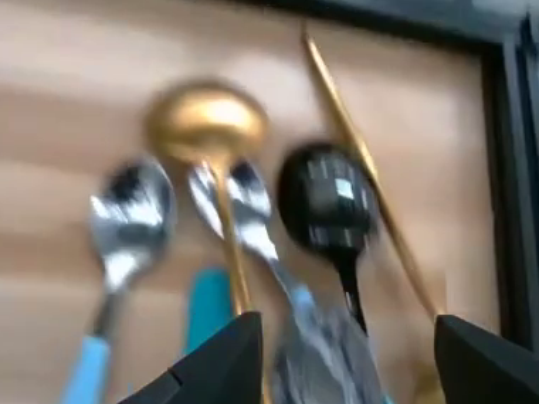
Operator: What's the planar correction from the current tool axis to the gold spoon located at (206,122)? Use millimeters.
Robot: left 59 millimeters, then up 38 millimeters
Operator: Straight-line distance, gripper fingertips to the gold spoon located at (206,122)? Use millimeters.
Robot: 129 millimeters
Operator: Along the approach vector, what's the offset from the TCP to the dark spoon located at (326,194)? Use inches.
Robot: 3.6 inches
